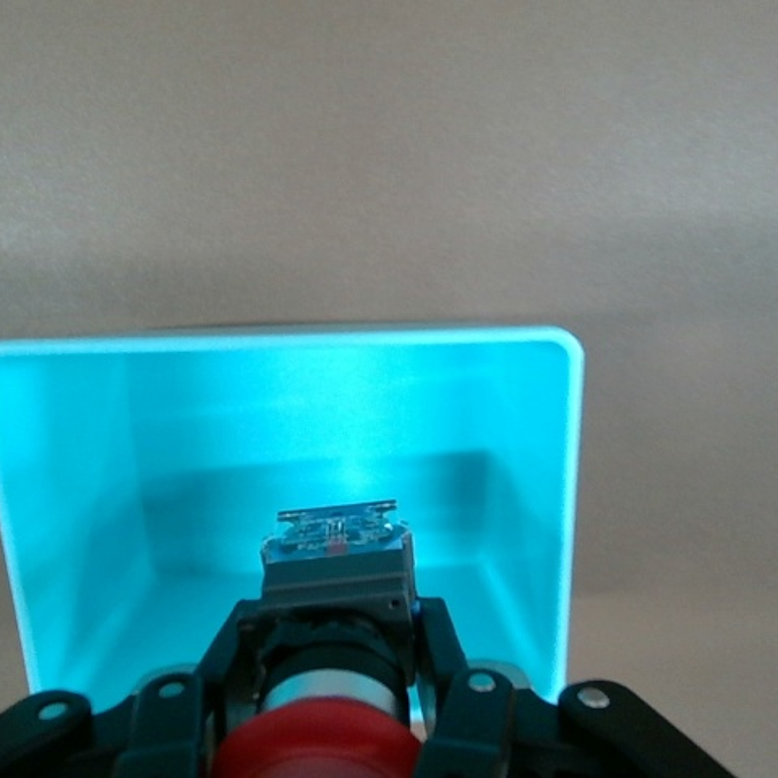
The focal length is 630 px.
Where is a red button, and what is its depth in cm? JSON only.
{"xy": [324, 751], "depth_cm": 9.7}
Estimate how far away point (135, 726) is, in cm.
10.4
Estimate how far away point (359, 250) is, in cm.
21.5
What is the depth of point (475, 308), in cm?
22.1
